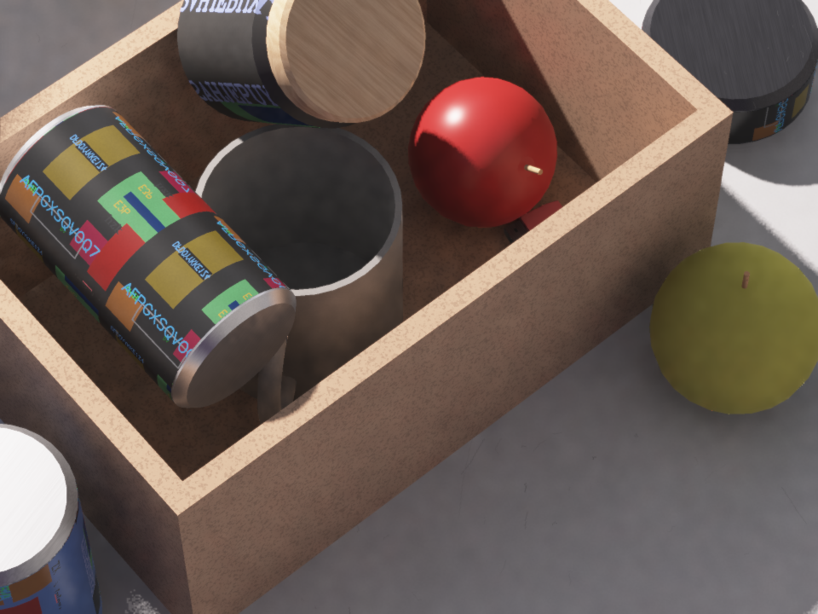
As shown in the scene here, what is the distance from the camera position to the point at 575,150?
1.309 metres

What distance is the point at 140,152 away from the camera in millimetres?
1142

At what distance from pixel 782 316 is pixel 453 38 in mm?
244

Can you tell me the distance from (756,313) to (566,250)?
0.301 ft

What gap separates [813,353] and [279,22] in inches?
11.00

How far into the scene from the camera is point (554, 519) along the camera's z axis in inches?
48.05

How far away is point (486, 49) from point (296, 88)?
0.209 meters

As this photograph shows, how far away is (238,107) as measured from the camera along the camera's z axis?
118.8 cm

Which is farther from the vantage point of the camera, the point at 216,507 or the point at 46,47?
the point at 46,47

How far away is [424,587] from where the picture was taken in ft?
3.947

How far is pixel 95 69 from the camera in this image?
47.26 inches

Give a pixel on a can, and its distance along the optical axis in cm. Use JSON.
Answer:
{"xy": [743, 56], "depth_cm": 130.9}

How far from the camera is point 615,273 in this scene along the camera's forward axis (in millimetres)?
1223

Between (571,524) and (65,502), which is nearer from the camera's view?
(65,502)

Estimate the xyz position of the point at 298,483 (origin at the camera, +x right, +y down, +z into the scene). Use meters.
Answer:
(-0.046, 0.073, 1.146)

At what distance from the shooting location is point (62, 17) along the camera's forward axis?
53.76 inches

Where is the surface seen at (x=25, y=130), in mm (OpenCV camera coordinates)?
(-164, -75, 1186)

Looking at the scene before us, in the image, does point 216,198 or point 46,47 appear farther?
point 46,47
